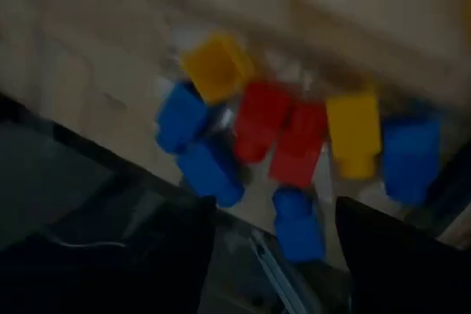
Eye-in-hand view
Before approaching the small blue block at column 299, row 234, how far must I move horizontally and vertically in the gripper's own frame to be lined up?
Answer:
right 2.7 cm, down 7.9 cm
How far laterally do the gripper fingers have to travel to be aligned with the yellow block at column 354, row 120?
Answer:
right 5.7 cm
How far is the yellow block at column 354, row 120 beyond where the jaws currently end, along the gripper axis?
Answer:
around 8.8 cm
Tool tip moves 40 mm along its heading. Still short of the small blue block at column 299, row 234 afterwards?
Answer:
yes
